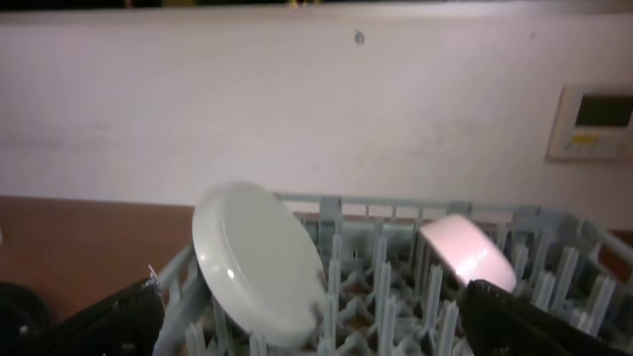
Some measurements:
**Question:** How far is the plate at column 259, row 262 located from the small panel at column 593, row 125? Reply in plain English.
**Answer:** Around 61.0 cm, point to point.

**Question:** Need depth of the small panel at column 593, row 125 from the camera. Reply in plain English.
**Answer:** Roughly 54.5 cm.

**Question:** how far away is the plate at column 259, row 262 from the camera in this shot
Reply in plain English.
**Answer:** Looks like 29.1 cm.

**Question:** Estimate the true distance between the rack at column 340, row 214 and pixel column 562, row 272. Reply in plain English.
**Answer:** About 28.1 cm, straight-line.

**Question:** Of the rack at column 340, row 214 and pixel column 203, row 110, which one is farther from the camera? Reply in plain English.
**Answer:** It would be pixel column 203, row 110.

